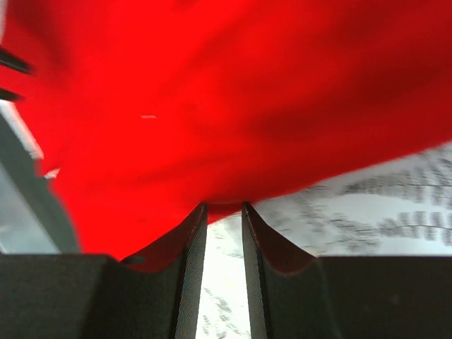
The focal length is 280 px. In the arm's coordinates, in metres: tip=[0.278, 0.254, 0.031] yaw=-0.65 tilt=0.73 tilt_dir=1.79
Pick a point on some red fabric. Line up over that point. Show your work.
Red fabric: pixel (273, 97)
Spot straight below the gripper: (234, 199)
Offset right in the picture ≈ 0.021 m
Offset up in the picture ≈ 0.059 m
Picture right, in the arm's axes = (cos(yaw), sin(yaw)) = (cos(-0.65), sin(-0.65)) = (0.796, -0.605)
Picture up, in the arm's axes = (-sin(yaw), cos(yaw)) = (0.605, 0.796)
Move = offset right × picture right + offset up × picture up = 0.021 × (0.796, -0.605) + 0.059 × (0.605, 0.796) = (0.052, 0.034) m
Target = tip + move = (0.278, 0.254) + (0.052, 0.034) = (0.330, 0.288) m
Distance to move = √(0.052² + 0.034²) = 0.062 m
Already lined up (within 0.02 m)? 0.062 ≥ 0.02, so no
